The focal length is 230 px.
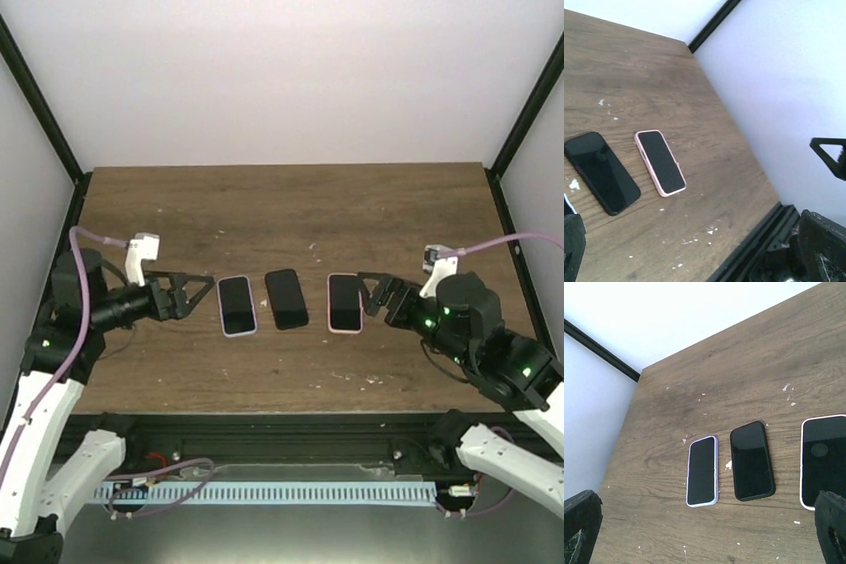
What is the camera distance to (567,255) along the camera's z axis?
7.9 centimetres

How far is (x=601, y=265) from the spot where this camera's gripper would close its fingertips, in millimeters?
308

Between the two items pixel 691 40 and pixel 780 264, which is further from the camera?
pixel 691 40

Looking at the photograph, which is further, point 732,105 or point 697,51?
point 697,51

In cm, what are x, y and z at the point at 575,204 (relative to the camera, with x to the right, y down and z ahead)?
(-20.0, 9.8, 34.0)

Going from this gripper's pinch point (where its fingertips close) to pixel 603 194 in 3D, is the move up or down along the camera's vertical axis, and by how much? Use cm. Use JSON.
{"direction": "down", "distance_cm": 5.2}

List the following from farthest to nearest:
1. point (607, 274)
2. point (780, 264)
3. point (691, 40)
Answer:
point (691, 40), point (780, 264), point (607, 274)

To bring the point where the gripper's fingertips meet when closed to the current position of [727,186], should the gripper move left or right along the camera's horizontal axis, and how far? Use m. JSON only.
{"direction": "right", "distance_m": 0.066}

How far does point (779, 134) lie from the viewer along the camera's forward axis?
32.49 inches

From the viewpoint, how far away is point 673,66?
30.15 inches

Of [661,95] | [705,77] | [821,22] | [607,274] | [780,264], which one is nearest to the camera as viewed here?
[607,274]

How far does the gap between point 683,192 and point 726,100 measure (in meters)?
0.52

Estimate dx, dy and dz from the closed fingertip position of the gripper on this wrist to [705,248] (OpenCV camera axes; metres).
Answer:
(0.007, 0.187, 0.378)

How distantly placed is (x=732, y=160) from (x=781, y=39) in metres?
0.44

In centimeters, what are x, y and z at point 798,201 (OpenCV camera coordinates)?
(32.5, 21.3, 82.3)

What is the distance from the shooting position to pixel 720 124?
78.2cm

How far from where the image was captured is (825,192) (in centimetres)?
77.2

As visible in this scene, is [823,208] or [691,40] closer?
[823,208]

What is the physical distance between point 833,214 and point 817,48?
20.77 inches

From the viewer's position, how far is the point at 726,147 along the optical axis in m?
0.73

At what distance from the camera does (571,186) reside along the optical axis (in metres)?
0.35

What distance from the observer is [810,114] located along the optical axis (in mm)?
762

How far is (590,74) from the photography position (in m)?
0.50

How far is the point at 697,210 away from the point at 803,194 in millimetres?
465

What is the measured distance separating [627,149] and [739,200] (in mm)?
343

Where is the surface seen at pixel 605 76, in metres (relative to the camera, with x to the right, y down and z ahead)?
(-0.233, -0.152, 0.524)
